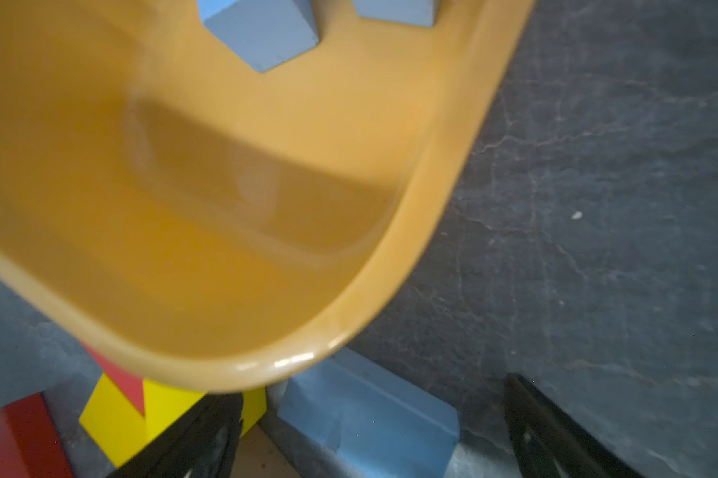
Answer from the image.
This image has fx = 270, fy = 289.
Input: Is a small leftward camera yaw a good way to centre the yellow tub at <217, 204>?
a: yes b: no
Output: a
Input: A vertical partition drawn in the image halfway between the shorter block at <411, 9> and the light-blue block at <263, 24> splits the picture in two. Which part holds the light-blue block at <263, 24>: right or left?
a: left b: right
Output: a
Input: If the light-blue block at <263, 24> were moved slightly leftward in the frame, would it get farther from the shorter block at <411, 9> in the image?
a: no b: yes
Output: b
